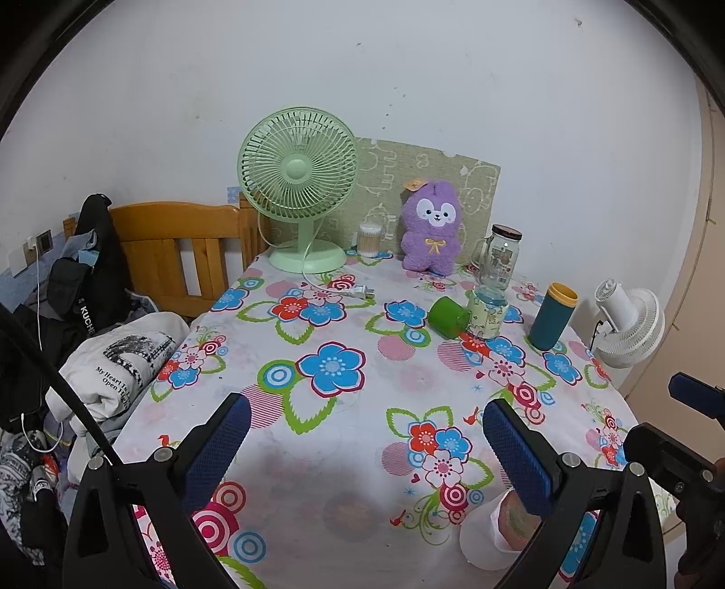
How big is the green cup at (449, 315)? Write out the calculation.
True size ≈ 5.3 cm
Edges: (438, 333), (457, 303)
Size in pixels = sqrt((457 - 438)^2 + (333 - 303)^2) = 36 px
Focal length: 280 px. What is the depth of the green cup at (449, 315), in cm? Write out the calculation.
Distance = focal length * true size / size in pixels = 280 * 5.3 / 36 = 41.2 cm
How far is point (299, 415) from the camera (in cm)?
27.1
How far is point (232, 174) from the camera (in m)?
0.589
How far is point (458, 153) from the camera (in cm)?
56.2
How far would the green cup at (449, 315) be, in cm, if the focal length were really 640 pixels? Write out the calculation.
Distance = focal length * true size / size in pixels = 640 * 5.3 / 36 = 94.2 cm
